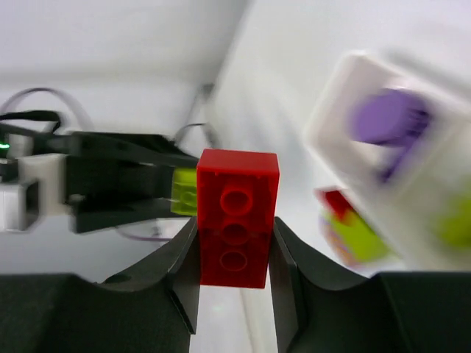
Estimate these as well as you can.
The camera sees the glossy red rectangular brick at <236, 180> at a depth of 11.1 cm.
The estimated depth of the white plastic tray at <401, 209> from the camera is 24.8 cm.
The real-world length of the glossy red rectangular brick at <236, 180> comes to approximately 6.1 cm.
